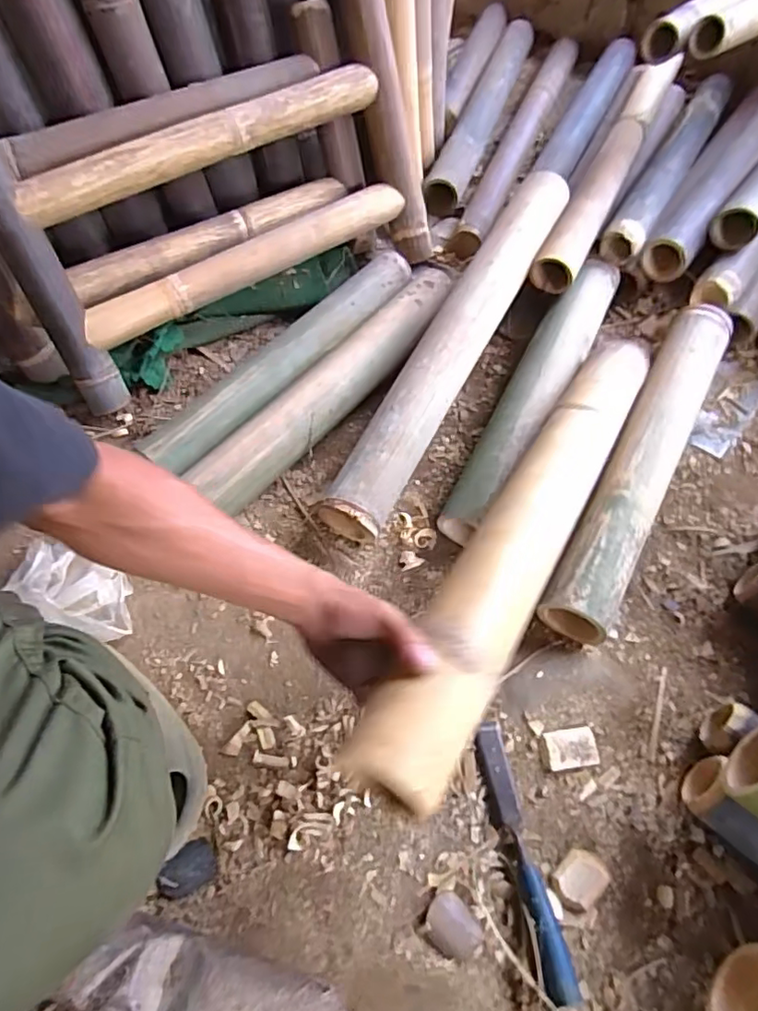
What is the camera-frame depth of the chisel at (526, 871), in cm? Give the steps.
Edge pixels: (480, 727), (567, 1007)
Real size parallel to the image plane: about 27.3 cm
Apparent size = sqrt((567 - 480)^2 + (1007 - 727)^2) = 293 px
Focal length: about 570 px
Depth = focal length * real size / apparent size = 570 * 27.3 / 293 = 53.1 cm
